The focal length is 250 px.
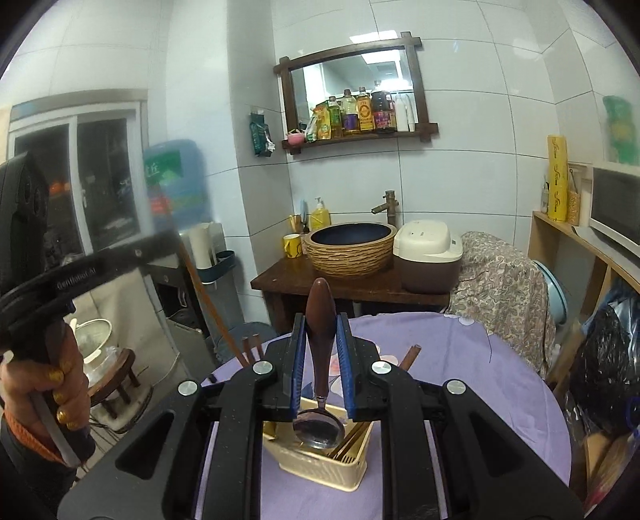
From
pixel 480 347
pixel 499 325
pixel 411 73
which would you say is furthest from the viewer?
pixel 411 73

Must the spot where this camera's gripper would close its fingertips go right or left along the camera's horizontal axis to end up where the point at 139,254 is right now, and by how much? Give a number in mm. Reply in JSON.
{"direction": "left", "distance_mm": 121}

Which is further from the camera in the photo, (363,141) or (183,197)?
(363,141)

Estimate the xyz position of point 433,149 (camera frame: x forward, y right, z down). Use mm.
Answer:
(963, 516, -496)

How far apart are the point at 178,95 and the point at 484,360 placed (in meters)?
1.594

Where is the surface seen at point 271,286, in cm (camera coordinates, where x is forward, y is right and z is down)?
(99.0, -20.2, 11.6)

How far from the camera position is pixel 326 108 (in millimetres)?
999

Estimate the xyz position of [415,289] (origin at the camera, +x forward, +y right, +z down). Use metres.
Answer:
(0.754, 0.307, 0.100)

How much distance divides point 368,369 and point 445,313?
30.43 inches

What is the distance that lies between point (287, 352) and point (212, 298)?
1.058 metres

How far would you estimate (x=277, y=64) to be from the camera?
104.4cm

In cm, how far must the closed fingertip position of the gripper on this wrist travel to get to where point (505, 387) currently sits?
47.1

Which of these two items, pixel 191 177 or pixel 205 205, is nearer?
pixel 191 177

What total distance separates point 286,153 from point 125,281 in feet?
3.473

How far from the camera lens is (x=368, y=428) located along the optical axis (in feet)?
0.723

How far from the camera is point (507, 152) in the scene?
812 millimetres

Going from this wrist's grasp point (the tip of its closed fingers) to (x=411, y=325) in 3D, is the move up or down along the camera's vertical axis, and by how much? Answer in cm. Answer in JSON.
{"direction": "down", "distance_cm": 13.3}

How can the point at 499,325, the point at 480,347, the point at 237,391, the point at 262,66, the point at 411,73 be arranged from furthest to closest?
the point at 262,66
the point at 411,73
the point at 499,325
the point at 480,347
the point at 237,391

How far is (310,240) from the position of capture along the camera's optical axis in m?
0.961

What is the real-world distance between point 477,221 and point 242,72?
51.19 inches

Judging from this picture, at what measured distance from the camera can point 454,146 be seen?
0.918 meters

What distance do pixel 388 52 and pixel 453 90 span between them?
1.179ft

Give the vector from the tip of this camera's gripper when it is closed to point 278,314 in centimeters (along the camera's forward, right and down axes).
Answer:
(93.1, -18.8, 21.1)

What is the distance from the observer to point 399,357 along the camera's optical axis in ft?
1.629

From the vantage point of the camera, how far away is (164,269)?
2.975 ft

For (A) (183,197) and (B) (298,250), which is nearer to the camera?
(A) (183,197)

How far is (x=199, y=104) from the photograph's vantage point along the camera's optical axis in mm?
871
